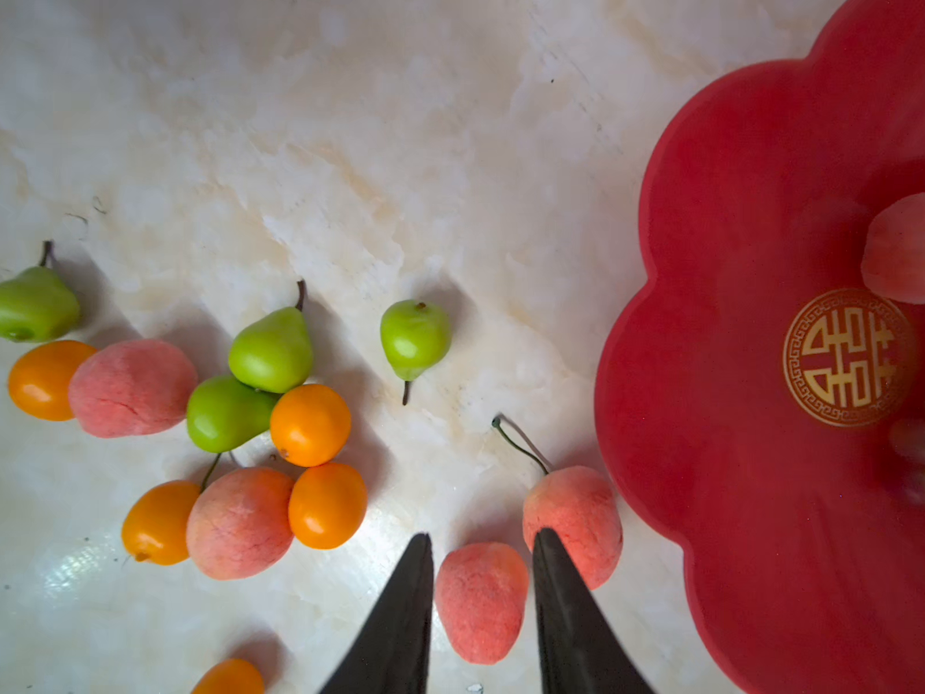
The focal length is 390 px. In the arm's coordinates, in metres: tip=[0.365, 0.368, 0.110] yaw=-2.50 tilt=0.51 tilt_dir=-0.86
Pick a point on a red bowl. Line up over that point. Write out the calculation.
Red bowl: pixel (846, 591)
Going straight down, the gripper lands at: (486, 450)
Error right in the picture ≈ 0.149 m
Error up in the picture ≈ -0.048 m
Picture right, in the arm's axes = (cos(yaw), sin(yaw)) = (cos(-2.50), sin(-2.50)) = (-0.801, -0.598)
Picture up, in the arm's axes = (-sin(yaw), cos(yaw)) = (0.598, -0.801)
Move = error right · picture right + error up · picture up = 0.149 · (-0.801, -0.598) + (-0.048) · (0.598, -0.801) = (-0.148, -0.051) m
New position = tip + move = (0.365, 0.368) + (-0.148, -0.051) = (0.217, 0.317) m
Length of the move = √((-0.148)² + (-0.051)²) = 0.157 m
Already lined up (within 0.02 m)? 0.157 ≥ 0.02, so no
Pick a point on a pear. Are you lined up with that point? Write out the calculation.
Pear: pixel (272, 348)
Going straight down, the gripper lands at: (486, 450)
Error right in the picture ≈ -0.088 m
Error up in the picture ≈ 0.046 m
Picture right, in the arm's axes = (cos(yaw), sin(yaw)) = (cos(-2.50), sin(-2.50)) = (-0.801, -0.598)
Picture up, in the arm's axes = (-sin(yaw), cos(yaw)) = (0.598, -0.801)
Move = error right · picture right + error up · picture up = -0.088 · (-0.801, -0.598) + 0.046 · (0.598, -0.801) = (0.098, 0.016) m
New position = tip + move = (0.365, 0.368) + (0.098, 0.016) = (0.463, 0.384) m
Length of the move = √(0.098² + 0.016²) = 0.099 m
Lined up (within 0.02 m)? 0.099 ≥ 0.02, so no
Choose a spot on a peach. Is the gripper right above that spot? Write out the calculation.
Peach: pixel (237, 536)
Going straight down, the gripper lands at: (486, 450)
Error right in the picture ≈ -0.097 m
Error up in the picture ≈ -0.023 m
Picture right, in the arm's axes = (cos(yaw), sin(yaw)) = (cos(-2.50), sin(-2.50)) = (-0.801, -0.598)
Picture up, in the arm's axes = (-sin(yaw), cos(yaw)) = (0.598, -0.801)
Move = error right · picture right + error up · picture up = -0.097 · (-0.801, -0.598) + (-0.023) · (0.598, -0.801) = (0.064, 0.076) m
New position = tip + move = (0.365, 0.368) + (0.064, 0.076) = (0.429, 0.444) m
Length of the move = √(0.064² + 0.076²) = 0.099 m
Lined up (within 0.02 m)? 0.099 ≥ 0.02, so no
